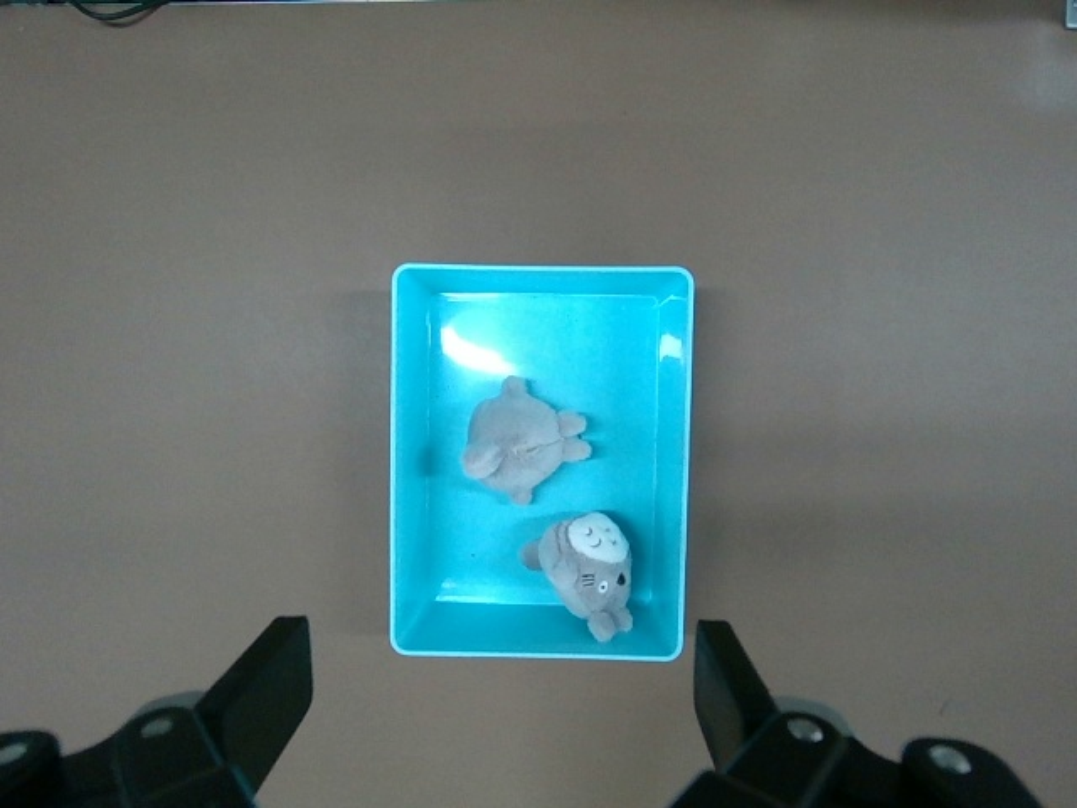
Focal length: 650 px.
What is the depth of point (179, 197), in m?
0.620
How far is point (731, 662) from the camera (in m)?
0.130
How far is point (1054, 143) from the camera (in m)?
0.608
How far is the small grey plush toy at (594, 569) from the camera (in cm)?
56.6
